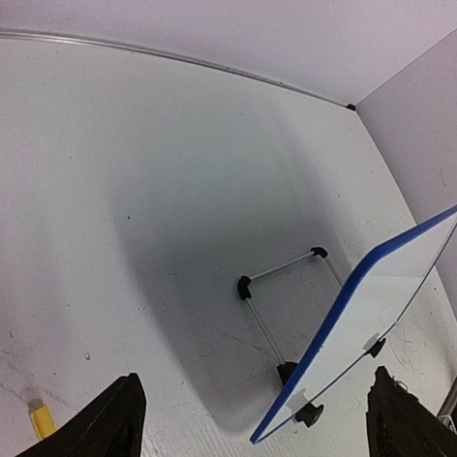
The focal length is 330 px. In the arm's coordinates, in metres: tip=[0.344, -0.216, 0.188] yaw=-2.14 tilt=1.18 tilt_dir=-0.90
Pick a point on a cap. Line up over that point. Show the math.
Cap: at (42, 419)
Spot straight below the gripper: (110, 404)
Gap right in the image: about -0.051 m
Gap up in the image: about -0.023 m
Image right, in the arm's axes = (cos(yaw), sin(yaw)) = (cos(-2.14), sin(-2.14)) = (-0.539, -0.842)
Image up, in the arm's axes = (-sin(yaw), cos(yaw)) = (0.842, -0.539)
Move = gap right * image right + gap up * image up = -0.051 * (-0.539, -0.842) + (-0.023) * (0.842, -0.539) = (0.008, 0.055) m
Target = tip + move = (0.344, -0.216) + (0.008, 0.055) = (0.352, -0.161) m
Distance to move = sqrt(0.008^2 + 0.055^2) = 0.056 m
Lined up before moving (within 0.02 m)? 0.056 >= 0.02, so no
